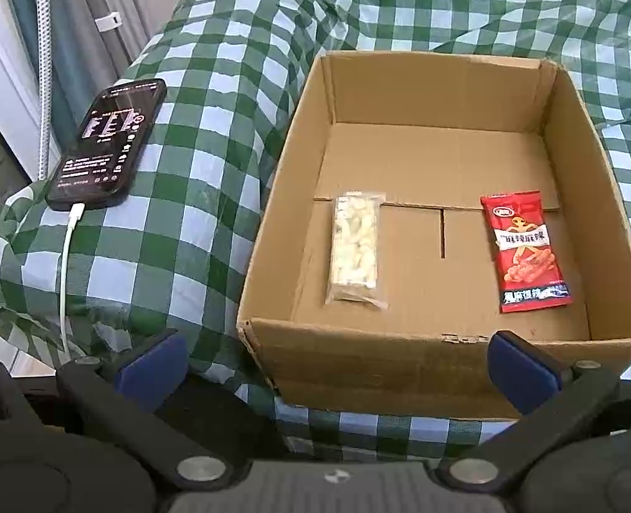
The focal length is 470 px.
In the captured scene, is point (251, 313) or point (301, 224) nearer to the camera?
point (251, 313)

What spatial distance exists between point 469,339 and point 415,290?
0.457 feet

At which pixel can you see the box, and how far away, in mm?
(440, 341), 259 mm

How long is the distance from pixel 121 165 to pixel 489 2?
1.948ft

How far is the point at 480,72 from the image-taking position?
44.4 cm

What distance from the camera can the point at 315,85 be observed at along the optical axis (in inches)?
17.99

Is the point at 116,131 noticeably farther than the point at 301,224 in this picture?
No

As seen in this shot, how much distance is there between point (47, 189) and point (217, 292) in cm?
16.0

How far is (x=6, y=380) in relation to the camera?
0.080m

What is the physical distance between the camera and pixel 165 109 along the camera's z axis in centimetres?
38.6

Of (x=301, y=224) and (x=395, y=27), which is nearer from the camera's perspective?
(x=301, y=224)

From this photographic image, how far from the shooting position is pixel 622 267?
0.928 ft

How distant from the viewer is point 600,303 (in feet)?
1.048

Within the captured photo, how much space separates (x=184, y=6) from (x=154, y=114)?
26.9 cm

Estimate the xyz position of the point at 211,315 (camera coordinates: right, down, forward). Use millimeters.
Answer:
(-78, 44, 339)

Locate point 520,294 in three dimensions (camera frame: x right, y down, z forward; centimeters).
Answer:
(17.2, 3.4, 36.3)

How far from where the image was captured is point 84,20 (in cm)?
69.8

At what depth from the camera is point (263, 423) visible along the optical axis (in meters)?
0.397
